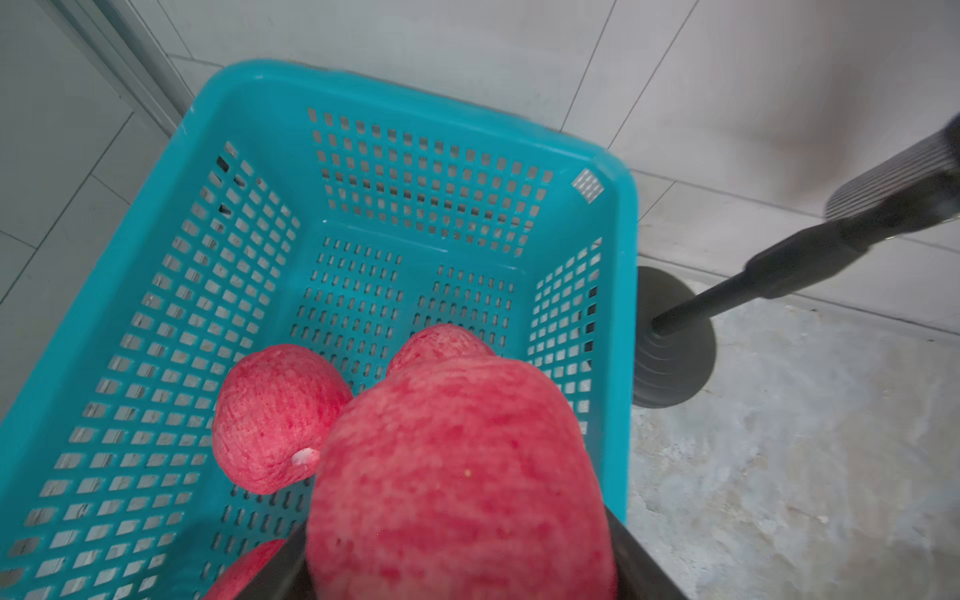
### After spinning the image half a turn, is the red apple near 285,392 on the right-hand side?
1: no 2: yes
2: yes

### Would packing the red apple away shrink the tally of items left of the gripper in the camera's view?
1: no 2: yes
2: yes

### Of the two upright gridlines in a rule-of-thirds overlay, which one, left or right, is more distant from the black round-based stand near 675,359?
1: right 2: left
2: left

